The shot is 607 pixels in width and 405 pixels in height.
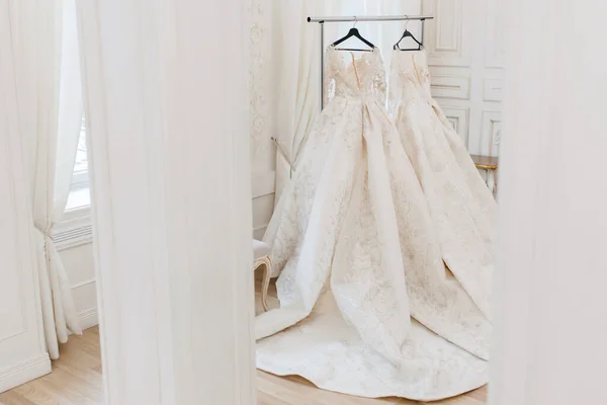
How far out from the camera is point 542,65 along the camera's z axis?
33.3 inches

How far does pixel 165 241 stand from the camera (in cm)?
147

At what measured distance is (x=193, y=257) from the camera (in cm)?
151

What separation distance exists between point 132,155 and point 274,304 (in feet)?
6.85

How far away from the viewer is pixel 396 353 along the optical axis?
2.74 meters

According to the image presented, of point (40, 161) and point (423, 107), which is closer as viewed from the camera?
point (40, 161)

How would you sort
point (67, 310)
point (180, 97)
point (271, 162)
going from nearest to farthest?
1. point (180, 97)
2. point (67, 310)
3. point (271, 162)

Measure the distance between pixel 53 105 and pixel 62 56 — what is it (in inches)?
10.6

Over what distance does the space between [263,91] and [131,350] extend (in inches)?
100

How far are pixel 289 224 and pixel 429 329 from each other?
95 cm

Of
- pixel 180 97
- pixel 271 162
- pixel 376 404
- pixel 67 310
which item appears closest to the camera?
pixel 180 97

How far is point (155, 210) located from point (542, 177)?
0.88m

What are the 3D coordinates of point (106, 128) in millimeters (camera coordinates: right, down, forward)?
(-442, -167, 1521)

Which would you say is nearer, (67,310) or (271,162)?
(67,310)

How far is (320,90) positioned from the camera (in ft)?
12.8

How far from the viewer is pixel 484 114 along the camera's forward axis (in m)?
4.70

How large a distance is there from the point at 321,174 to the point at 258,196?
2.53 feet

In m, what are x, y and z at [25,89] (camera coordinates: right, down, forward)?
(-1.13, -0.46, 2.76)

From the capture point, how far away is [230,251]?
156 centimetres

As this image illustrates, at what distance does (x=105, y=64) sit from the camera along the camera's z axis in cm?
148

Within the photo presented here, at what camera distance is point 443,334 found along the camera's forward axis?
2938 mm

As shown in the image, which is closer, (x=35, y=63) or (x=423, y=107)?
(x=35, y=63)

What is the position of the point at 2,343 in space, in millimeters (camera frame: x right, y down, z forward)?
(-1206, 565, 2715)
